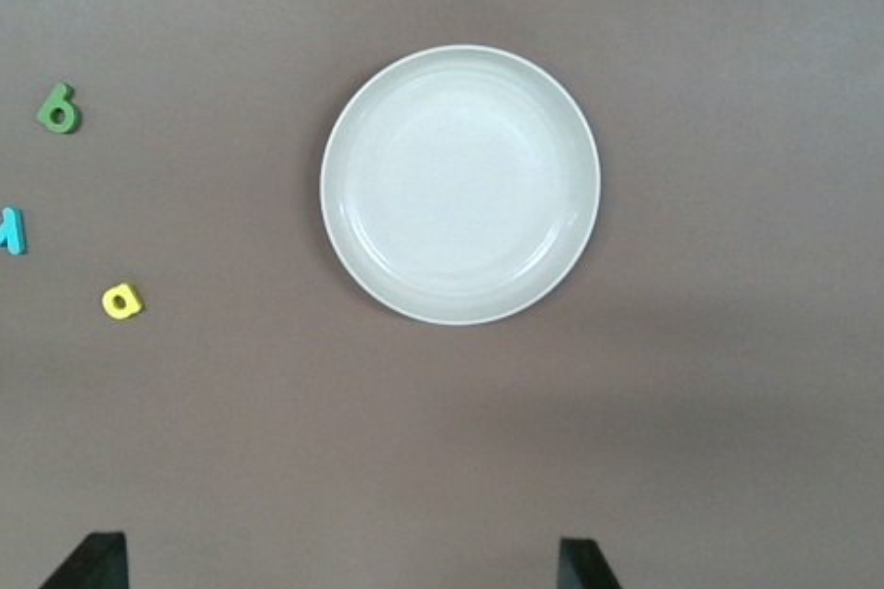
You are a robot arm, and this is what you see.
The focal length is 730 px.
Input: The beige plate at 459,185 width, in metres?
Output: About 0.200 metres
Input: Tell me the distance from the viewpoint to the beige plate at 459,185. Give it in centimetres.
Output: About 53.9 centimetres
